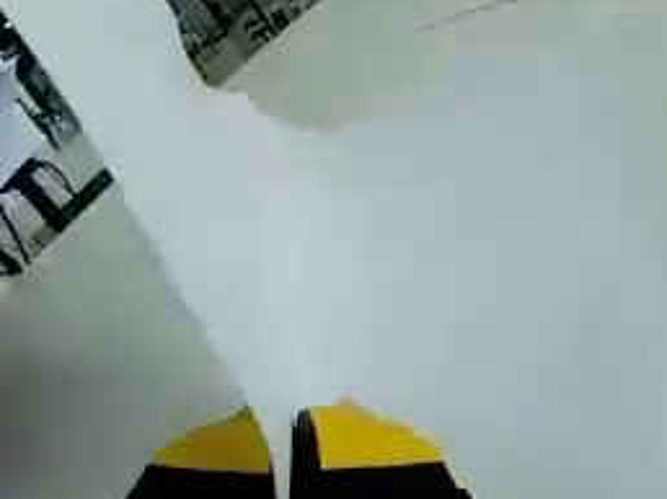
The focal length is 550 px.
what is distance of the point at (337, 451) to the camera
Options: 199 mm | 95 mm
95 mm
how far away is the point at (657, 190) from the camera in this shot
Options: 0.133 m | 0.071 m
0.133 m
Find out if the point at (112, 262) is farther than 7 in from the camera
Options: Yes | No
Yes
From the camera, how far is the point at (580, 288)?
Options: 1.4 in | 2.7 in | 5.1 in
5.1 in
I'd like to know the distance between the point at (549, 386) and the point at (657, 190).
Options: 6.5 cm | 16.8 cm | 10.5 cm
6.5 cm
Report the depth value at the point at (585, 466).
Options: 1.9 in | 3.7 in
3.7 in
